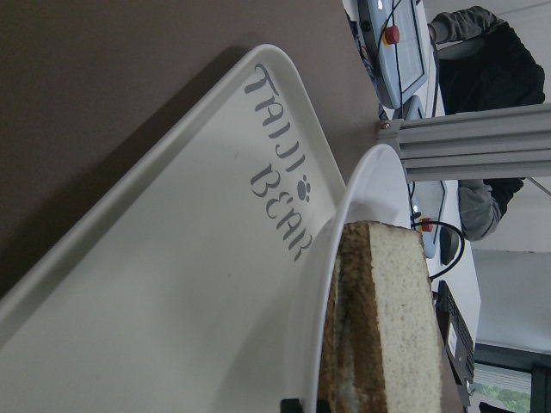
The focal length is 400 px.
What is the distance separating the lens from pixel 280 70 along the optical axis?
274 millimetres

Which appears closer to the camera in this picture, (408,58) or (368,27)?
(368,27)

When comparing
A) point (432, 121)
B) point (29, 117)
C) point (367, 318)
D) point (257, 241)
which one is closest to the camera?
point (29, 117)

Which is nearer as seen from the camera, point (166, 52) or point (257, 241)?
point (166, 52)

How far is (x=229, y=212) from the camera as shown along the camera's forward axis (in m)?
0.237

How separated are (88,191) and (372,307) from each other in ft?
0.427

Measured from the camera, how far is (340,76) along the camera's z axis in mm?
360

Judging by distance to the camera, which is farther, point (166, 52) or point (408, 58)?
point (408, 58)

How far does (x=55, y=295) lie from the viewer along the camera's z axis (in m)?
0.154

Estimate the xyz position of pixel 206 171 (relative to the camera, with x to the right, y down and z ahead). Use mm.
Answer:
(-38, -21, 221)

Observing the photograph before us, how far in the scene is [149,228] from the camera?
19.0 centimetres

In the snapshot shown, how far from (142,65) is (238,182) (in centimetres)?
8.5

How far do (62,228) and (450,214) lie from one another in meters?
1.161

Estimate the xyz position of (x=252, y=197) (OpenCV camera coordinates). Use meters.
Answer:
(-0.015, -0.007, 0.254)

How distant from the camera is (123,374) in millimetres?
178

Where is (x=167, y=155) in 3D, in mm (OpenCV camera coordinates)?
(-54, -27, 199)

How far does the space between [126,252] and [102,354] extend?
44mm

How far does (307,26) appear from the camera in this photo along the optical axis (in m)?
0.315

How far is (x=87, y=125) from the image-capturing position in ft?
0.551

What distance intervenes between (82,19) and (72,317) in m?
0.123

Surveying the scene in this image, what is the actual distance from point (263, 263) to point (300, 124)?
109 mm

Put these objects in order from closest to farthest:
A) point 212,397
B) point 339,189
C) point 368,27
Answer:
point 212,397
point 339,189
point 368,27

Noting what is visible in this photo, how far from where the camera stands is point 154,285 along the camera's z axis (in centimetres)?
19.3
